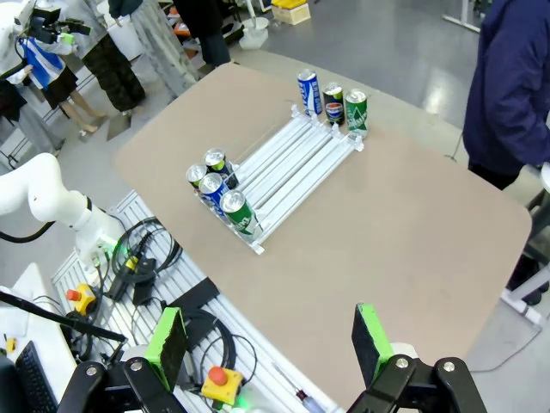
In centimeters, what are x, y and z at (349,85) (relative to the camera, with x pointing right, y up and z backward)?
(56.6, 99.2, -222.4)

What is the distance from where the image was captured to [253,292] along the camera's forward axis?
0.648 m

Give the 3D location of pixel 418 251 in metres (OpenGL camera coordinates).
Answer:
(0.296, -0.077, -0.603)

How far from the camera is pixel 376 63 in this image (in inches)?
90.80

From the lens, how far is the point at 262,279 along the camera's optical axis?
658 millimetres

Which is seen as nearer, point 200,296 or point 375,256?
point 375,256

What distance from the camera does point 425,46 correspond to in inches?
91.06

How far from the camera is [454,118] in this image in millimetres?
1846

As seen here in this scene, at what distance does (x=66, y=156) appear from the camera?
2.907 metres

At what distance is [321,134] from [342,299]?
44.1 centimetres

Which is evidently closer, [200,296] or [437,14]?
[200,296]

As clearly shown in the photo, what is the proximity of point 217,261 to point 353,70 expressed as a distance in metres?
2.197

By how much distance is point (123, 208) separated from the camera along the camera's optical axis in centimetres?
107.8

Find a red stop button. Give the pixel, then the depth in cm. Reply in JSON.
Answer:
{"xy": [216, 375], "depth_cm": 61.9}

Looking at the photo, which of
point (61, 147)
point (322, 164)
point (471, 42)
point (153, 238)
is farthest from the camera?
point (61, 147)

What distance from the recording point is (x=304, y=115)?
2.834ft

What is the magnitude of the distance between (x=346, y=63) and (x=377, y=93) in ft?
1.602

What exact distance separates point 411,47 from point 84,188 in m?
3.233
